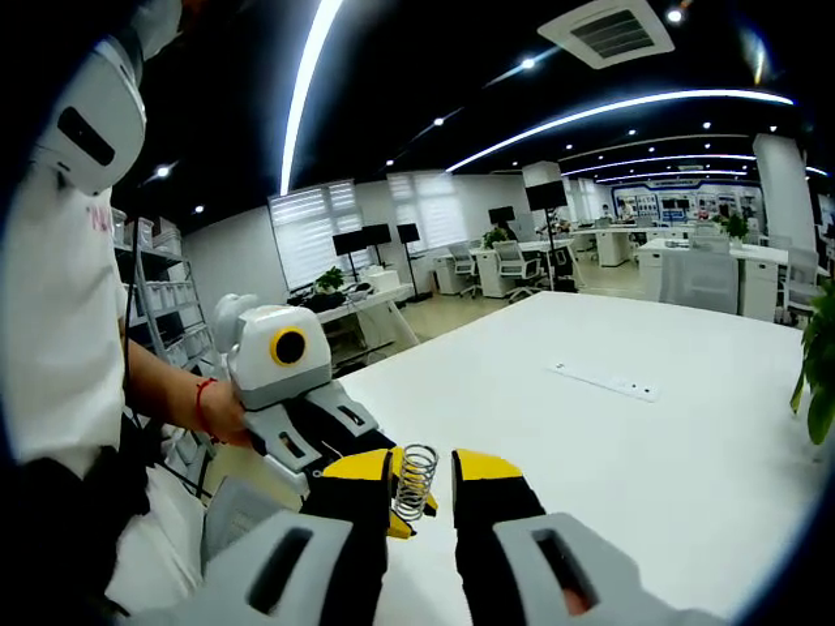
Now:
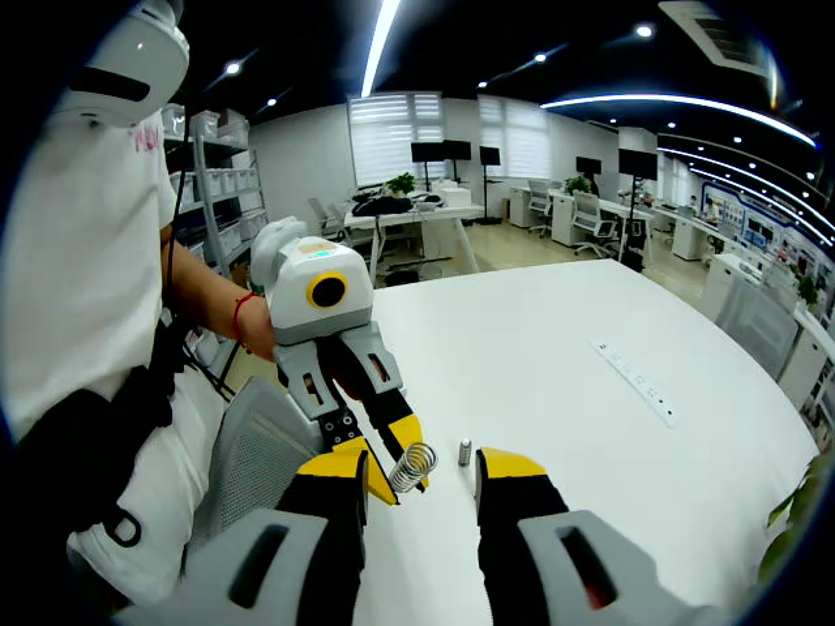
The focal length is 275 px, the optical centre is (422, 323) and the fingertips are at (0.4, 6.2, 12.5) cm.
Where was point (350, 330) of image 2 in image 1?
[315, 390]
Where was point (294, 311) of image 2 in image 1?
[260, 370]
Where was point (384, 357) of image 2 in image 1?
[353, 407]
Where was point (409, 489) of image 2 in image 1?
[419, 516]
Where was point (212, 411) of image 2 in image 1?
[191, 509]
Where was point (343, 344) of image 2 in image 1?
[311, 403]
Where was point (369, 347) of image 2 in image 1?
[337, 401]
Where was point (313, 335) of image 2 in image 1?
[281, 397]
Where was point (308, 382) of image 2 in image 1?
[285, 440]
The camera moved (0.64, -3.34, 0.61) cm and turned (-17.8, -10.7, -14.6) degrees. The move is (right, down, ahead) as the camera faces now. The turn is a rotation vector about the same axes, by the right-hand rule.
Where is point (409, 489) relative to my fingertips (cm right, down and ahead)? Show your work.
Same point in image 1: (419, 516)
Lens distortion: too large to triangulate
Depth by eye ≈ 13.9 cm
Right of the camera ≈ -0.8 cm
Down from the camera ≈ 9.7 cm
Offset = (right, down, depth) - fingertips = (-0.8, 9.7, 13.9) - (0.4, 6.2, 12.5) = (-1.2, 3.5, 1.4) cm
Between the fingers? no
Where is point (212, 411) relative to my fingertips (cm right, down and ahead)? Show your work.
Same point in image 1: (191, 509)
Lens distortion: too large to triangulate
Depth by eye ≈ 23.1 cm
Right of the camera ≈ -23.7 cm
Down from the camera ≈ 9.9 cm
Offset = (right, down, depth) - fingertips = (-23.7, 9.9, 23.1) - (0.4, 6.2, 12.5) = (-24.1, 3.7, 10.6) cm
Between the fingers? no
